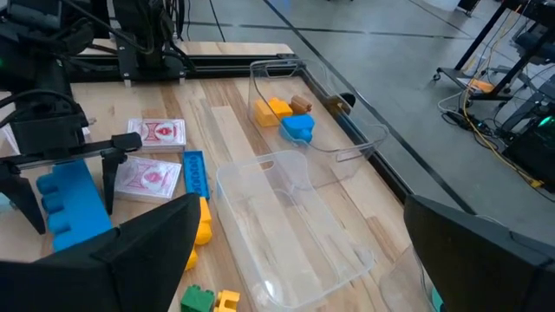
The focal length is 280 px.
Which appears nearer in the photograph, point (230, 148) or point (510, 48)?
point (230, 148)

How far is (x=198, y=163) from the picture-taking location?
1.495ft

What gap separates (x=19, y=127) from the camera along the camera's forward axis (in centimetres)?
28.8

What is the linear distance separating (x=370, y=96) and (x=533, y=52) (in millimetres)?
1624

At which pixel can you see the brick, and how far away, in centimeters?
(74, 208), 34.1 centimeters

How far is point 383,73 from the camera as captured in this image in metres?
3.049

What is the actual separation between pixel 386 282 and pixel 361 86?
255.8 cm

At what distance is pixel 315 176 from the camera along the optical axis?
1.580ft

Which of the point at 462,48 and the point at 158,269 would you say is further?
the point at 462,48

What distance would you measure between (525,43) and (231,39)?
3.068 metres

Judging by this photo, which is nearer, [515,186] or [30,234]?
[30,234]

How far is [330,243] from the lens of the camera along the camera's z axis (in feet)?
1.408

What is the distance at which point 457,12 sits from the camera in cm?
524.6

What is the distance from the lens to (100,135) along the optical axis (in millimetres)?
469

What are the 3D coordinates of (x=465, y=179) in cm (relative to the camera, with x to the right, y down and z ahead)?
(139.8, 16.9, 208.7)

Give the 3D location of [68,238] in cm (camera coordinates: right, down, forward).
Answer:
(-23.9, 9.4, 32.1)

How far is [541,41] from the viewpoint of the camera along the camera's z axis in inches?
101.45

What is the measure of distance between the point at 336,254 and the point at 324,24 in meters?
3.821
